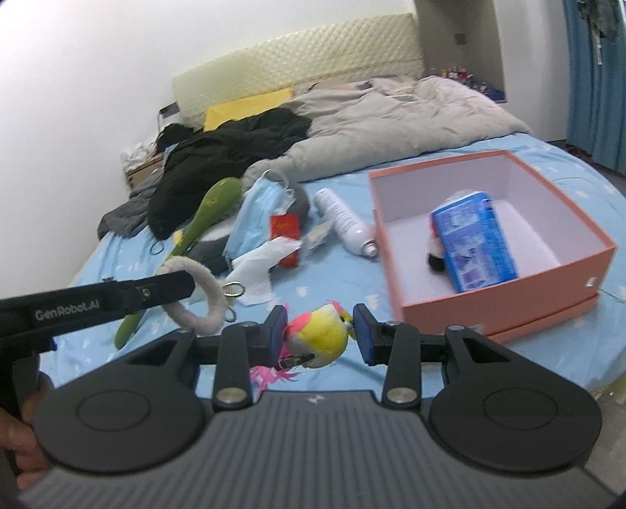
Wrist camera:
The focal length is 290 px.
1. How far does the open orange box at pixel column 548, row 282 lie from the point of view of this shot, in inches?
10 in
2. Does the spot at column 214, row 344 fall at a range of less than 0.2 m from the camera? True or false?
true
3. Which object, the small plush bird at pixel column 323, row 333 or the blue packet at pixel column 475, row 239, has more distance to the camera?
the blue packet
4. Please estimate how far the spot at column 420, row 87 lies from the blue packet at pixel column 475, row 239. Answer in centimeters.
118 cm
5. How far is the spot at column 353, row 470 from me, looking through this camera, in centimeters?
4 cm
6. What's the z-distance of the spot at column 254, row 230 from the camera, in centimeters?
58 cm
